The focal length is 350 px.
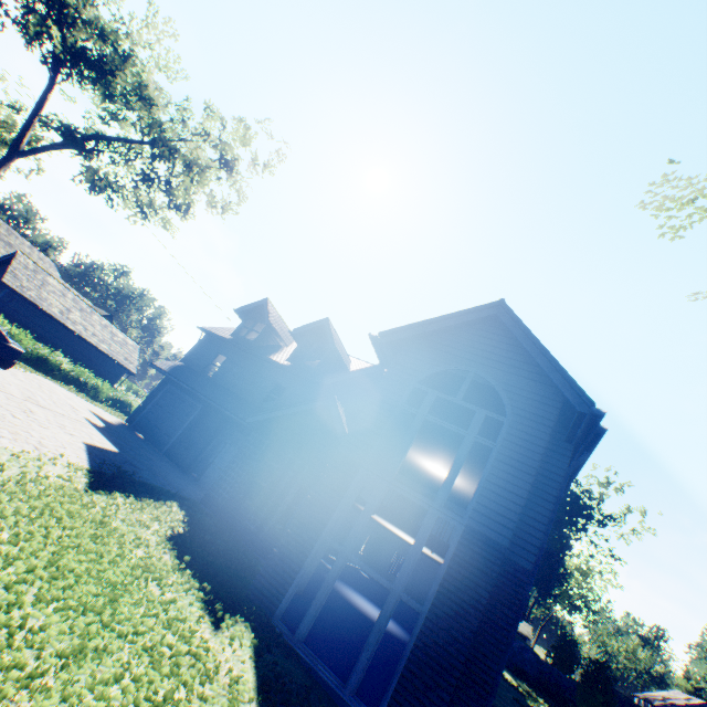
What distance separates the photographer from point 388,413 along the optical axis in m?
8.93

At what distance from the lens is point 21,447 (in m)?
8.24

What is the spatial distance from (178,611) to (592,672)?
42.1 meters

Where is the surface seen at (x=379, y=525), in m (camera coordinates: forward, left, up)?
(21.94, -1.61, -10.66)

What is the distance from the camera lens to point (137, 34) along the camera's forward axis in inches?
800

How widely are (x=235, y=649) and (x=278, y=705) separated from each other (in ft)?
3.39

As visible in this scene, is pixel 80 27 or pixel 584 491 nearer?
pixel 80 27

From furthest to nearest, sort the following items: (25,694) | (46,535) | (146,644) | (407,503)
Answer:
(407,503), (46,535), (146,644), (25,694)

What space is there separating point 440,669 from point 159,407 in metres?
19.1

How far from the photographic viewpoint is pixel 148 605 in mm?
5762

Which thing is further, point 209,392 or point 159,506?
point 209,392

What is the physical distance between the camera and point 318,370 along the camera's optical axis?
61.9 feet

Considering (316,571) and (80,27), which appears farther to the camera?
(80,27)

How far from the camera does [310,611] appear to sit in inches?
273

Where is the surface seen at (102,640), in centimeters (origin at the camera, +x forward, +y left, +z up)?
(443, 315, -359)

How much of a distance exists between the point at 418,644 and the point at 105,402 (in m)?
30.2

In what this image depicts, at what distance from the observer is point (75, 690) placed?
146 inches

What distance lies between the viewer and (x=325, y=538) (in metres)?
7.68

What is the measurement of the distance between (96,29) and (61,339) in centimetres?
1991

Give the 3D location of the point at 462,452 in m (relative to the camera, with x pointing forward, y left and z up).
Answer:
(7.86, -2.42, -2.20)

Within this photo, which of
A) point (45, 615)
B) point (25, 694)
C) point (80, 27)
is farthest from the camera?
point (80, 27)

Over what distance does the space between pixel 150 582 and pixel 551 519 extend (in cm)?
844

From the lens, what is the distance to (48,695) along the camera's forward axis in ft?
11.6
